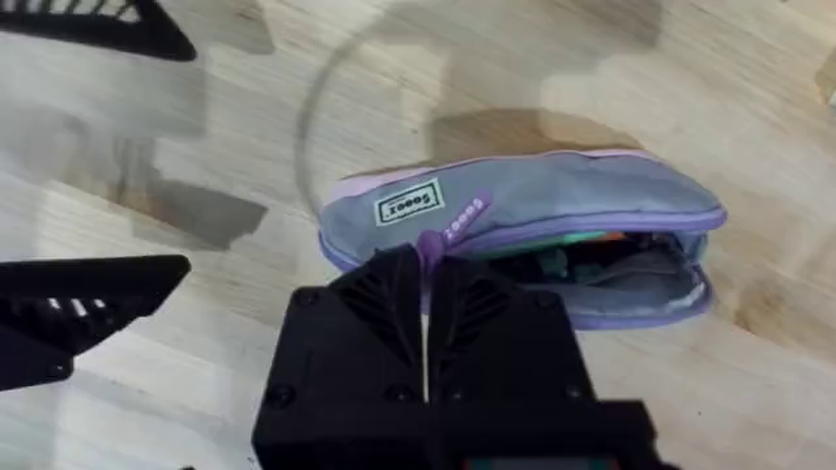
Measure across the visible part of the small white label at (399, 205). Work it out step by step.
Real size ≈ 3.3 cm
Edges: (374, 213), (441, 192)
Size in the image = √((441 − 374)² + (213 − 192)²) = 70 px
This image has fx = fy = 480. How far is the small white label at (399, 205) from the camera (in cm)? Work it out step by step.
Distance = focal length × real size ÷ size in the image = 480 × 3.3 ÷ 70 = 22.6 cm
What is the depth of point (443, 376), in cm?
13.3
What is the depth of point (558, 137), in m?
0.307
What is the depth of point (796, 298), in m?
0.339
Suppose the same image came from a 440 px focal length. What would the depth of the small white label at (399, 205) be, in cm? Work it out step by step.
Distance = focal length × real size ÷ size in the image = 440 × 3.3 ÷ 70 = 20.7 cm
